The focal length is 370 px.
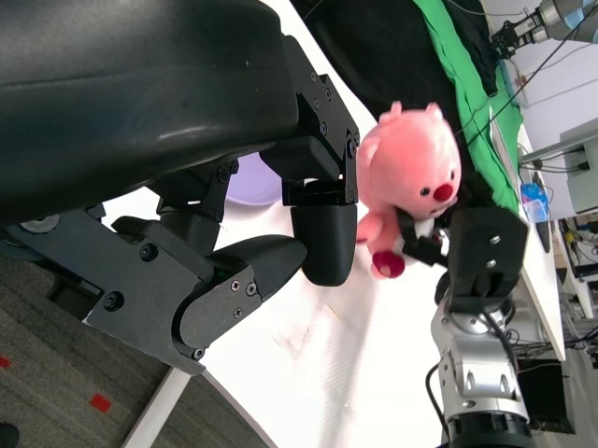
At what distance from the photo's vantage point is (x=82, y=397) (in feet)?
2.70

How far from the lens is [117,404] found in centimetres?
86.9

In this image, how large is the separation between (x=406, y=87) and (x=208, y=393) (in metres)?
0.98

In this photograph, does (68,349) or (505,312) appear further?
(68,349)

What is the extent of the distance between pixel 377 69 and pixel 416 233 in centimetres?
60.6

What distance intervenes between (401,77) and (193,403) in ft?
3.31

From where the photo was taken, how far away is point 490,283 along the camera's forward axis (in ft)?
1.03

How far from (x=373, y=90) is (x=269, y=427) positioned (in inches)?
29.90

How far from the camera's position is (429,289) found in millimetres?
711

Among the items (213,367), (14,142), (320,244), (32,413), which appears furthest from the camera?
(32,413)

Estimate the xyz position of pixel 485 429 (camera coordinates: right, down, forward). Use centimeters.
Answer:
(14.9, 16.9, 30.1)

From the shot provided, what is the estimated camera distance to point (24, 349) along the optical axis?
766mm

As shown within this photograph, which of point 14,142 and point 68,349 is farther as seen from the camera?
point 68,349

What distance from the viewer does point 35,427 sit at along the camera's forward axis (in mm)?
751

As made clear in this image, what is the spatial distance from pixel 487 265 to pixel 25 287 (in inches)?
35.53

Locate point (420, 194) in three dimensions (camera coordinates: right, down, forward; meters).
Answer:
(0.115, -0.029, 0.363)

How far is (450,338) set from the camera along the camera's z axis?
13.84 inches

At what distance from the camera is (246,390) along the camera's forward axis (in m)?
0.34

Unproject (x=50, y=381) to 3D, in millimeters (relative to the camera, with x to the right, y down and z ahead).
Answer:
(-543, 338, 787)

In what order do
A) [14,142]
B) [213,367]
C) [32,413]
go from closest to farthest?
[14,142], [213,367], [32,413]

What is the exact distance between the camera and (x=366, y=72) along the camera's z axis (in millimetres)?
870

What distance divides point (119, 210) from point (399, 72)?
0.76 metres

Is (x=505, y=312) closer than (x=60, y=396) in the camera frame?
Yes
